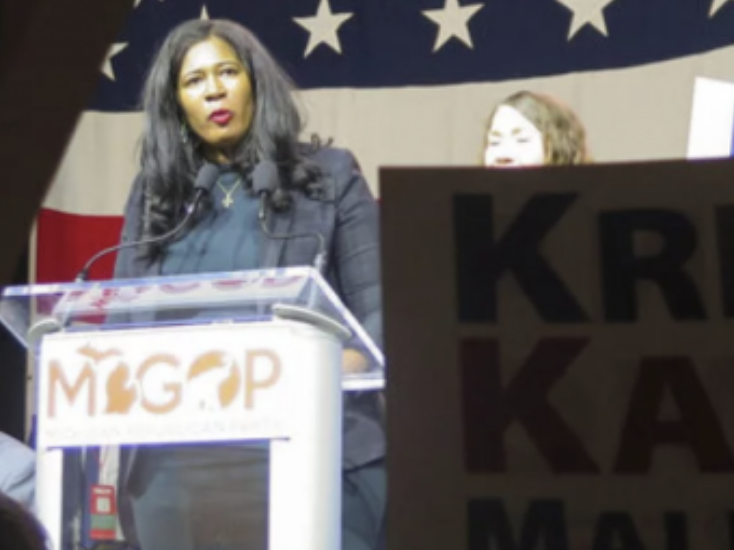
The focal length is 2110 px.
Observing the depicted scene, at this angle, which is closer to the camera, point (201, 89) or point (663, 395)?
point (663, 395)

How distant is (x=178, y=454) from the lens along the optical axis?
2798 mm

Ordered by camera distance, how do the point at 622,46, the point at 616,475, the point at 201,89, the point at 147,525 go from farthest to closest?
the point at 622,46, the point at 201,89, the point at 147,525, the point at 616,475

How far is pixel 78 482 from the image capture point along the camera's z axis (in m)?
2.86

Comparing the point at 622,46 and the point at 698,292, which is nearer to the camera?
the point at 698,292

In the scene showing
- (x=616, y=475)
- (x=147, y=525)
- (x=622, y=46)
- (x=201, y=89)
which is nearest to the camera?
(x=616, y=475)

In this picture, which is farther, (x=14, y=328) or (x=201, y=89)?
(x=201, y=89)

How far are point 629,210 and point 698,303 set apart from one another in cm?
6

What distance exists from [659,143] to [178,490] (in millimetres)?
3037

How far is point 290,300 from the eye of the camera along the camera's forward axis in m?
2.77

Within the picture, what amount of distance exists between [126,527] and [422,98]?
312 centimetres

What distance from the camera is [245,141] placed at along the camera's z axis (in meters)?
4.13

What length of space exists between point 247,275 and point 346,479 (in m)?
0.35

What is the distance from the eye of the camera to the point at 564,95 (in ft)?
18.5

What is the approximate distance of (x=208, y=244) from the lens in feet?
12.4

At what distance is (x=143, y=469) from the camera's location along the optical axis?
2817 mm

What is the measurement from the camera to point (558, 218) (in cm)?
103

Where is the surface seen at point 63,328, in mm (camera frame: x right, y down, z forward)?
(-423, 75, 2928)

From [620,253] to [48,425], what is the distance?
194 centimetres

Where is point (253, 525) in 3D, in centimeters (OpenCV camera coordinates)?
(-15, 33, 278)

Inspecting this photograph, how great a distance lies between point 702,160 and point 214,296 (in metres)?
1.82

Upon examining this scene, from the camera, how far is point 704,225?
102 centimetres

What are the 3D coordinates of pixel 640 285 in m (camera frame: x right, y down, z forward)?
(0.13, 0.01, 1.02)
